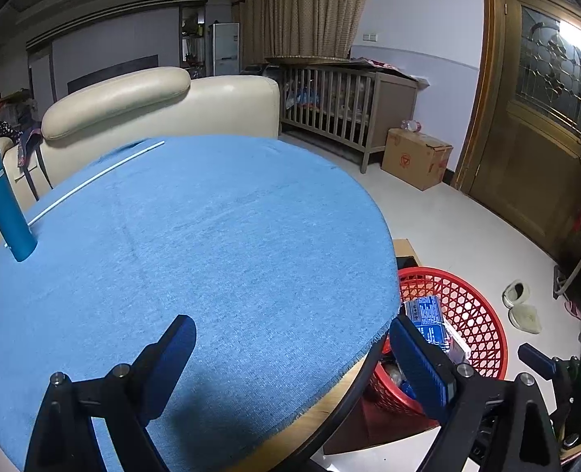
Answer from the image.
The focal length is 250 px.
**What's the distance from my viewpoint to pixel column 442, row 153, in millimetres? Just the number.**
1709

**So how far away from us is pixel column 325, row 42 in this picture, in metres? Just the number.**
2.26

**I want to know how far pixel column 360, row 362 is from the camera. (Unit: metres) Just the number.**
0.20

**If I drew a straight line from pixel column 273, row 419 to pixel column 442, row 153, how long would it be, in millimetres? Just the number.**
2151

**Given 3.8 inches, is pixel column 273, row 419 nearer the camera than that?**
No

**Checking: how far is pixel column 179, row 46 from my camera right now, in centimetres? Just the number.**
310

